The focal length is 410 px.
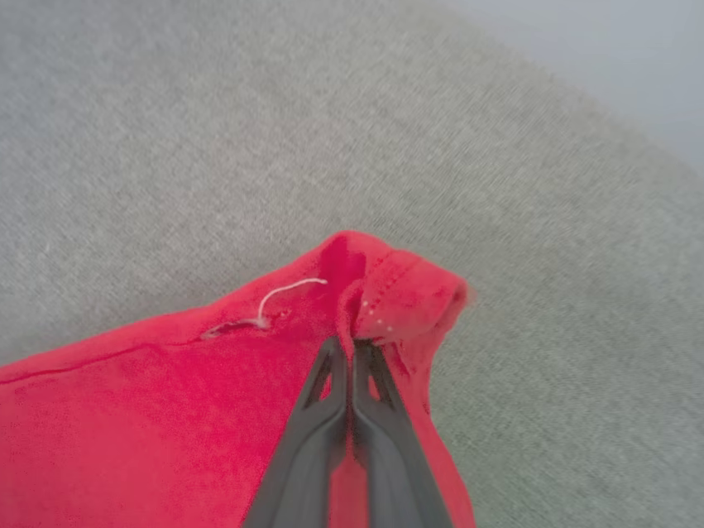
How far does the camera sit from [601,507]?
0.14 m

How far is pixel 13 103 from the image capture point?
0.693 ft

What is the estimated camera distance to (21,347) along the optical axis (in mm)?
178

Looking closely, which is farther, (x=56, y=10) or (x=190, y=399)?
(x=56, y=10)

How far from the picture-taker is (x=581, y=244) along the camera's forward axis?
0.566 feet

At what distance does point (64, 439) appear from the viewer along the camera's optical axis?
0.16m

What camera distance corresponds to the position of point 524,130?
19.3cm

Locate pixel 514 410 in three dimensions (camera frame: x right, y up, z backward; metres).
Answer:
(0.063, -0.057, -0.153)

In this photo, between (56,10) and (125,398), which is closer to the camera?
(125,398)

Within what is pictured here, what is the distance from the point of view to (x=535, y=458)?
148 millimetres

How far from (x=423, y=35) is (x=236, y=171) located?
0.379ft

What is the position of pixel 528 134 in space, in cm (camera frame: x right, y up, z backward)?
(8.0, 5.8, -19.2)

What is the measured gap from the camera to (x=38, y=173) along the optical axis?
19.8 centimetres

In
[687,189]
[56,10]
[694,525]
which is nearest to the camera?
[694,525]

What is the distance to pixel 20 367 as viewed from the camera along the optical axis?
171 mm

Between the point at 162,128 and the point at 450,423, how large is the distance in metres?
0.18

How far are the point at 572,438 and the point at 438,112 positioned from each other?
5.90 inches

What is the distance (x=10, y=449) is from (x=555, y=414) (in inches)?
8.67

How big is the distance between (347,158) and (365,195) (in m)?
0.02

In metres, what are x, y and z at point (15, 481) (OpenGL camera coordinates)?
(-0.138, -0.088, -0.152)

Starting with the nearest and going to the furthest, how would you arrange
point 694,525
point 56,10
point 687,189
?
1. point 694,525
2. point 687,189
3. point 56,10

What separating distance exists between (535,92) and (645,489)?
17.6 centimetres

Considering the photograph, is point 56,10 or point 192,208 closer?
point 192,208
